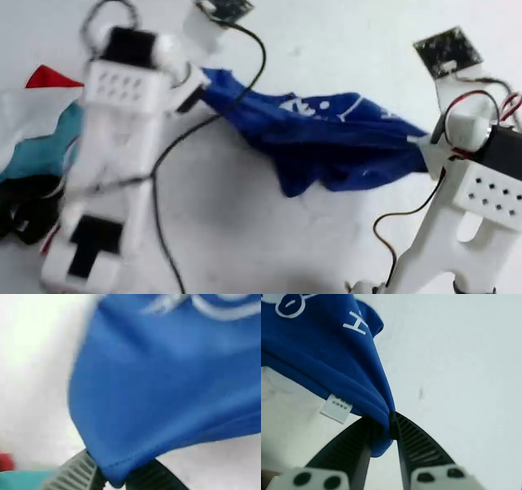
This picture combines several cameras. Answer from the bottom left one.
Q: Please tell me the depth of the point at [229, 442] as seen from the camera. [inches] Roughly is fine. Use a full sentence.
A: The depth of the point at [229, 442] is 10 in.
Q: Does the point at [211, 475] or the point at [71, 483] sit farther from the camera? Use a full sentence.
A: Seen from the camera, of the point at [211, 475] and the point at [71, 483] the further one is the point at [211, 475].
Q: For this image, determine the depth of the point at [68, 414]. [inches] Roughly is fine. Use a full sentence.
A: In this image, the depth of the point at [68, 414] is roughly 11 in.
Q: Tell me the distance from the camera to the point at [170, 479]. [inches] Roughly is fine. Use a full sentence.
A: The distance between the camera and the point at [170, 479] comes out to 4 in.
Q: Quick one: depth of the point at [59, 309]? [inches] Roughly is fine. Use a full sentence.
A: In this image, the depth of the point at [59, 309] is roughly 11 in.
